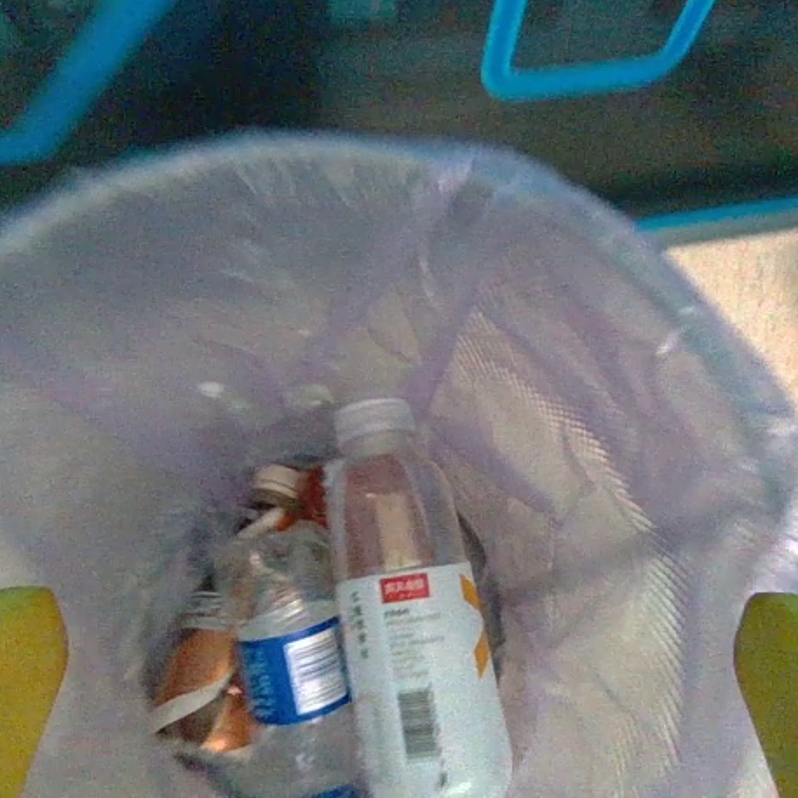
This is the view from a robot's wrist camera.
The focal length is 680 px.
Input: Measuring the blue label near (293, 671)'s sideways offset from the gripper along the camera's right-to-left axis, is it positive or negative?
Output: positive
Input: Which direction, right or left, would the blue label near (293, 671) travel in this view if relocated to the gripper's other side?
Output: right
